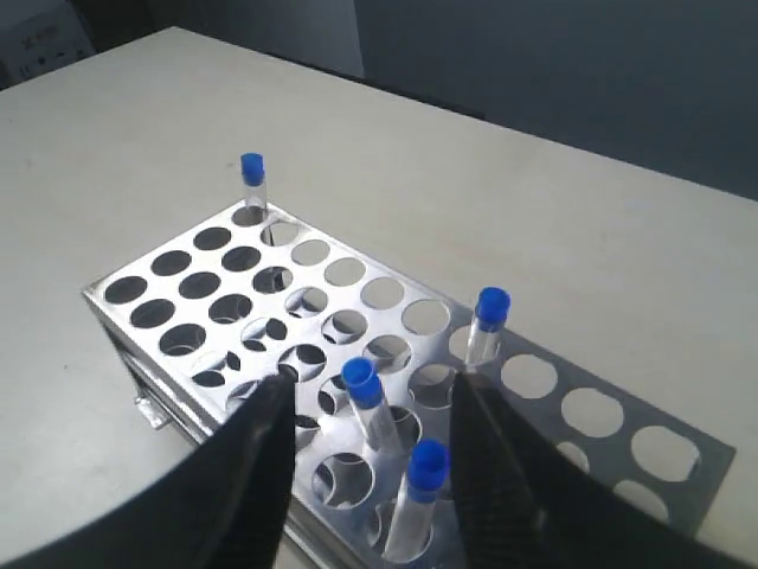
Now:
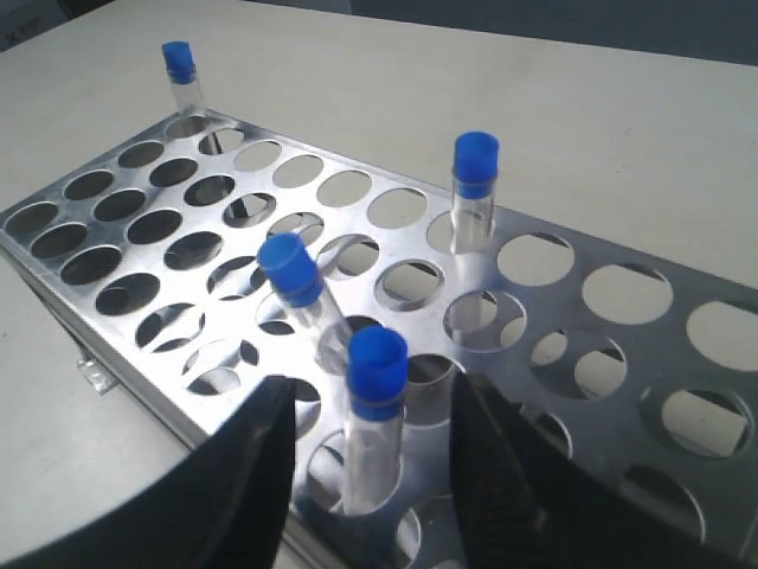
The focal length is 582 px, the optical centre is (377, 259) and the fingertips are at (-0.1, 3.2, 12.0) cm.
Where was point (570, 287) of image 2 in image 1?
[553, 402]
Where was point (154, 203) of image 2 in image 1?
[228, 286]
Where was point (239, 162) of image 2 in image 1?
[296, 256]
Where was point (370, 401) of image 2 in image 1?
[420, 489]
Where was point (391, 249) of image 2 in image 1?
[420, 353]
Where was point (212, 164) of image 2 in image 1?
[273, 255]
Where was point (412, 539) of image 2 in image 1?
out of view
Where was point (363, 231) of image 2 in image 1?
[398, 334]
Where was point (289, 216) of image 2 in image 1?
[339, 312]
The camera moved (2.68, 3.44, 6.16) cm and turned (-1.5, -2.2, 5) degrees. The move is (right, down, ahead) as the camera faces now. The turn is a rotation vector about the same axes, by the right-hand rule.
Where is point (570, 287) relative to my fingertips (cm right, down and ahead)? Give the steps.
In image 1: (553, 402)
Lens distortion: small
Without the rotation = (553, 402) rotated by (1.5, 2.2, -5) degrees = (588, 371)
Shift in y = 371 - 287 = 84 px
Pixels from centre = 371 - 259 = 112 px
Depth = (focal length * move down - pixels from centre * move ahead) / shift = (582 * 3.44 - 112 * 6.16) / 84 = (2002.08 - 689.92) / 84 = 1312.16 / 84 = 15.6 cm
Right of the camera = (x - centre x) * depth / focal length = (570 - 377) * 15.6 / 582 = 5.2 cm
Down from the camera = (y - centre y) * depth / focal length = (287 - 259) * 15.6 / 582 = 0.8 cm
From the fingertips = (right, down, depth) - fingertips = (5.2, 0.8, 15.6) - (-0.1, 3.2, 12.0) = (5.3, -2.4, 3.6) cm
Between the fingers? no
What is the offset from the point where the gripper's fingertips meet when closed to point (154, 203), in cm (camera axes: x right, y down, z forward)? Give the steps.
In image 1: (228, 286)
Lens distortion: small
Without the rotation = (228, 286) rotated by (1.5, 2.2, -5) degrees = (254, 282)
Shift in x = 254 - 154 = 100 px
Pixels from centre = 254 - 377 = -123 px
Depth = (focal length * move right - pixels from centre * move ahead) / shift = (582 * 2.68 - (-123) * 6.16) / 100 = (1559.76 - (-757.68)) / 100 = 2317.44 / 100 = 23.2 cm
Right of the camera = (x - centre x) * depth / focal length = (154 - 377) * 23.2 / 582 = -8.9 cm
Down from the camera = (y - centre y) * depth / focal length = (203 - 259) * 23.2 / 582 = -2.2 cm
From the fingertips = (right, down, depth) - fingertips = (-8.9, -2.2, 23.2) - (-0.1, 3.2, 12.0) = (-8.8, -5.4, 11.2) cm
Between the fingers? no
